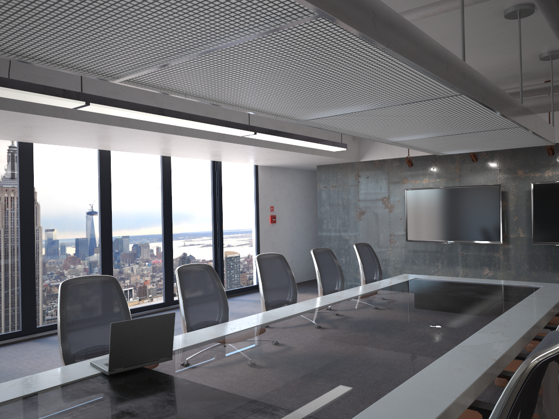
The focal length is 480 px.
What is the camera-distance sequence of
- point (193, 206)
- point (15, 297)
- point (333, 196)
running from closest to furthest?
point (15, 297), point (193, 206), point (333, 196)

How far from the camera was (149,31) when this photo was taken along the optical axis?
1952 mm

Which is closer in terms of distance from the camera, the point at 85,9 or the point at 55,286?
the point at 85,9

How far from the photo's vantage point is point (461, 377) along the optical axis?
2.35 meters

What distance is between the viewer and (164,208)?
318 inches

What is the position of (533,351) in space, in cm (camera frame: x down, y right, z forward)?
(43, 78, 148)

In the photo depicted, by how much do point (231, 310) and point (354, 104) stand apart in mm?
5262

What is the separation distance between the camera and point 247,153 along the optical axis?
7.71 meters

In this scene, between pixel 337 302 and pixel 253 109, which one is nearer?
pixel 253 109

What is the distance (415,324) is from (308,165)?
675 centimetres

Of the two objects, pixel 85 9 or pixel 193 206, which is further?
pixel 193 206

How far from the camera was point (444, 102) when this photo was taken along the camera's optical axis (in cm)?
336

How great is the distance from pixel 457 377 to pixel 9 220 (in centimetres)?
579

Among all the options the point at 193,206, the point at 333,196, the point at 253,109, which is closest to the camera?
the point at 253,109

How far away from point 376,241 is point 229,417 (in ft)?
24.7

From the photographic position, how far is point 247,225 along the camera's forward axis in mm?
9621

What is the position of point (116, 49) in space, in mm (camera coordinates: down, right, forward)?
(-713, -730, 2160)

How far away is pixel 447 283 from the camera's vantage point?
17.5ft

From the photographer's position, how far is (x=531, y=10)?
4.26 m

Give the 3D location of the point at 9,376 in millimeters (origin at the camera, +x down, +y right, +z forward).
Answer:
(1667, -2694, 4822)

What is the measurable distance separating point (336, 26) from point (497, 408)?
1.48 m

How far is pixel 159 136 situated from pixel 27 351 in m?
3.00

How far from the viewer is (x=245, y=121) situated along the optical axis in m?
6.83
